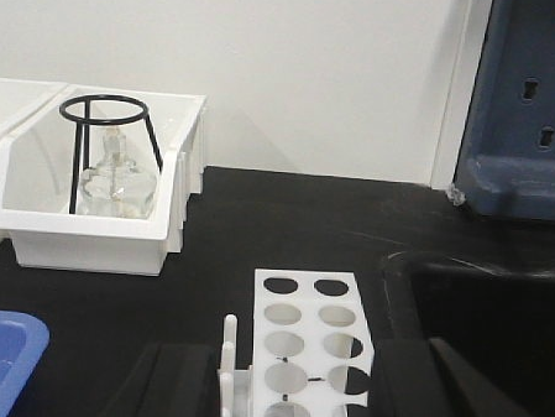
Given the point at (71, 55) and the point at (218, 305), the farther one from the lens is the point at (71, 55).
Given the point at (441, 354) and the point at (207, 87), the farther one from the lens is the point at (207, 87).
Given the point at (0, 181) and the point at (380, 196), the farther one from the lens is the point at (380, 196).
The distance of the point at (441, 354) from the point at (207, 87) is about 0.69 meters.
Between the point at (380, 196) and the point at (218, 305), the distance is 0.30 meters.
The range from the camera to the point at (32, 364) is 0.41 meters.
